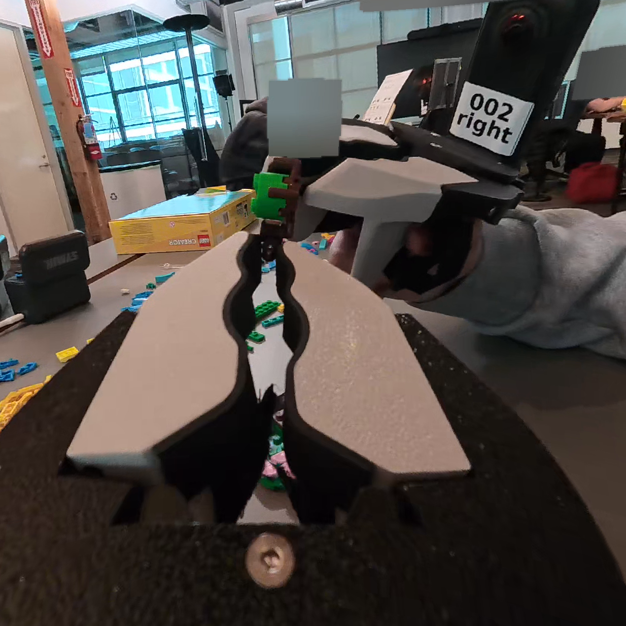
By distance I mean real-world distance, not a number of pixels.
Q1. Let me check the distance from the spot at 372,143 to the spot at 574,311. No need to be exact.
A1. 7 inches

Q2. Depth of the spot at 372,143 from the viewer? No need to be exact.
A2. 7 inches

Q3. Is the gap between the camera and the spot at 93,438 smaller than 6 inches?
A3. yes

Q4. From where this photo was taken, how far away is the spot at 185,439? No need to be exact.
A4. 3 inches

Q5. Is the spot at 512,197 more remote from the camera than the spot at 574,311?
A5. no

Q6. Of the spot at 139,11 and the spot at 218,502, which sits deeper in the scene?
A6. the spot at 139,11

